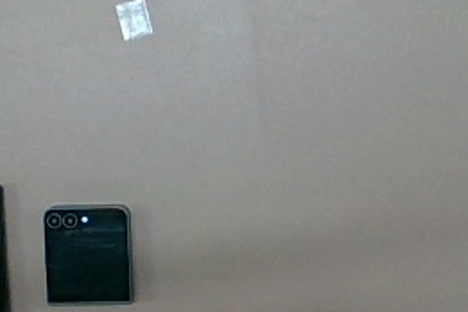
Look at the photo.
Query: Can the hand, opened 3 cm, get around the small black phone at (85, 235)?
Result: no
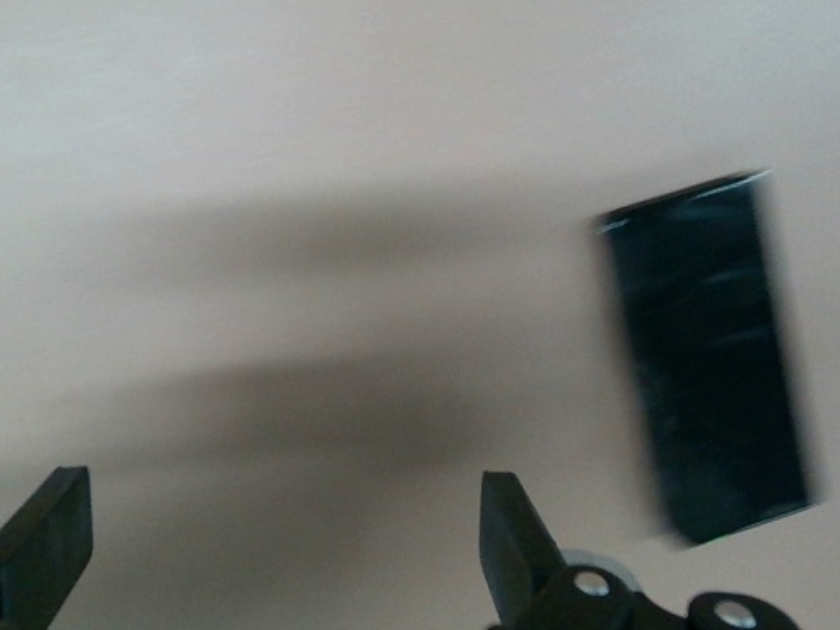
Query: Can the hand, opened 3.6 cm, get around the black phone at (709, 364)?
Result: no
